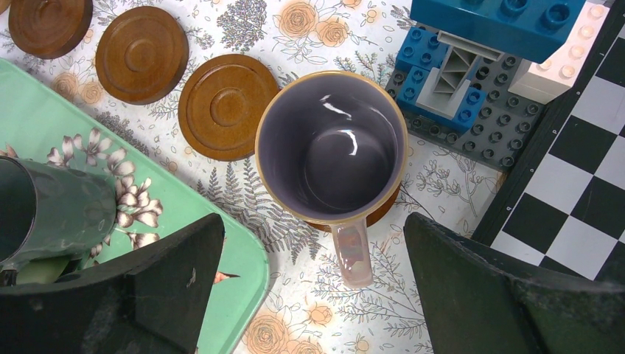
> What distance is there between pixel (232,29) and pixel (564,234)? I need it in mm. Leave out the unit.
358
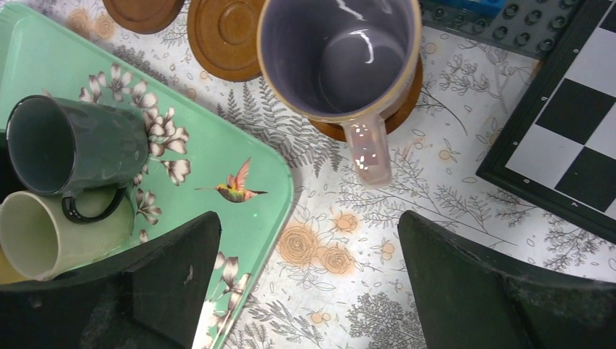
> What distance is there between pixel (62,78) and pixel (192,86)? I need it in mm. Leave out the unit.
189
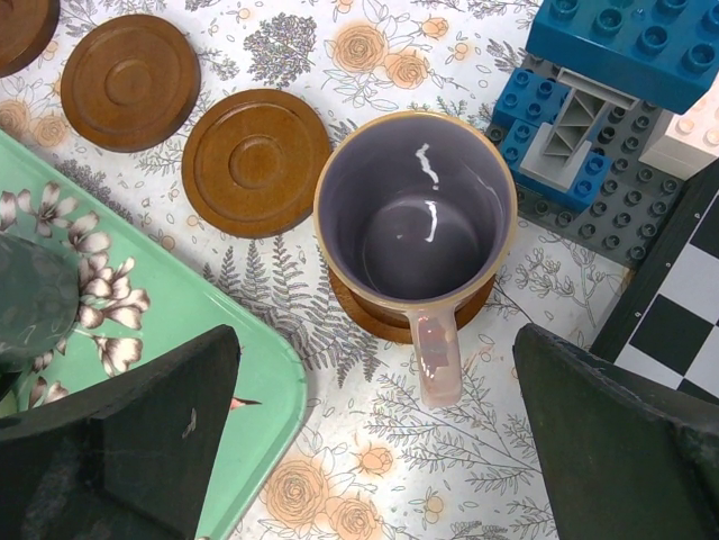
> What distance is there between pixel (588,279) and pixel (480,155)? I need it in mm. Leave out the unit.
143
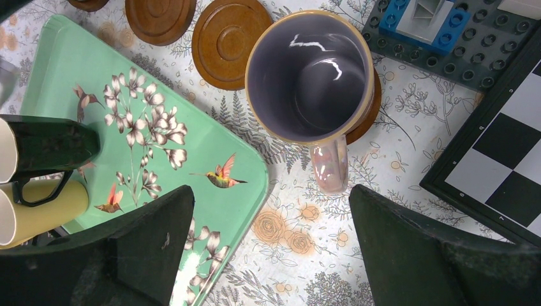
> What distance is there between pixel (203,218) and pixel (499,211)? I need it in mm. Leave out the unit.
319
